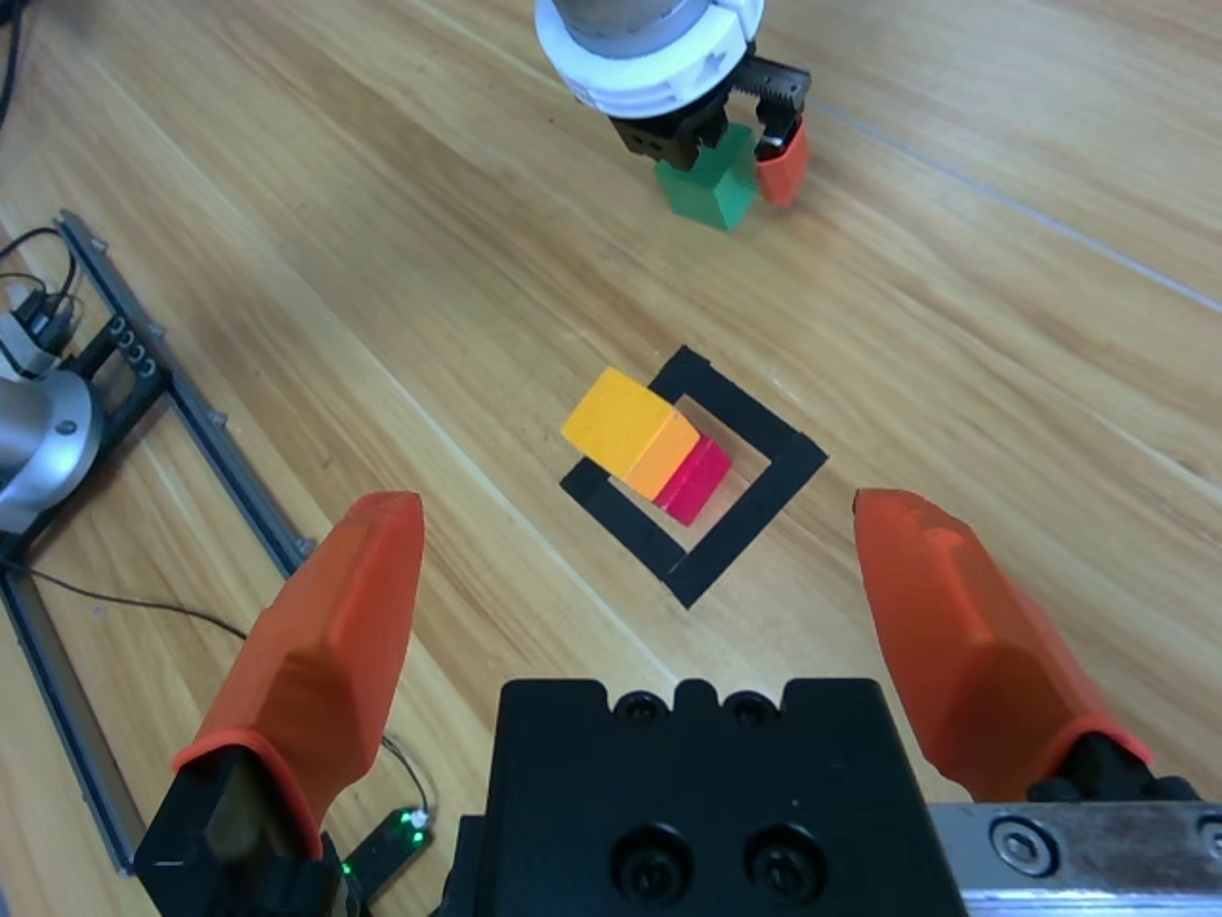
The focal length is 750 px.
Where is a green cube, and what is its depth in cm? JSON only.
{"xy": [715, 195], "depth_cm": 38.9}
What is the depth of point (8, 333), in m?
0.60
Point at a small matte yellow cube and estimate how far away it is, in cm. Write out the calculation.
Location: (631, 430)
Edges: (584, 397), (677, 467)
Size in pixels = √((677 - 584)² + (467 - 397)²) = 116 px
Actual size ≈ 5.2 cm
Depth = focal length × actual size / size in pixels = 750 × 5.2 / 116 = 33.6 cm
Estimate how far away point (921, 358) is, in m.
0.36
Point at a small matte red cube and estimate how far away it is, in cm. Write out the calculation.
Location: (701, 472)
Edges: (671, 514), (719, 447)
Size in pixels = √((719 - 671)² + (514 - 447)²) = 82 px
Actual size ≈ 3.9 cm
Depth = focal length × actual size / size in pixels = 750 × 3.9 / 82 = 35.7 cm
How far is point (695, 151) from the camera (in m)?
0.34
